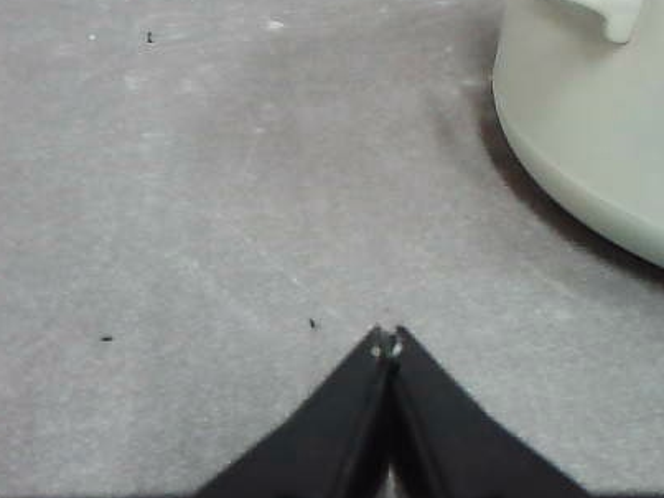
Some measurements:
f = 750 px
**Where along the depth axis is the spot at pixel (58, 233), counting from the camera?**
32 centimeters.

**For the log: distance between the spot at pixel (452, 327) and the spot at pixel (447, 284)?**
2 centimeters.

**Judging from the image, how far is the spot at pixel (261, 457) from the spot at pixel (154, 256)?**
22 centimeters.

**Say how far the spot at pixel (363, 352) is from the spot at pixel (58, 233).**
23 centimeters.

**Does the spot at pixel (363, 465) or the spot at pixel (452, 327) sit farther from the camera?**
The spot at pixel (452, 327).

**Which is closer to where the photo was taken from, the spot at pixel (447, 284) or the spot at pixel (261, 457)?**
The spot at pixel (261, 457).

**Depth of the spot at pixel (154, 256) from the viewer?**
30 centimeters.

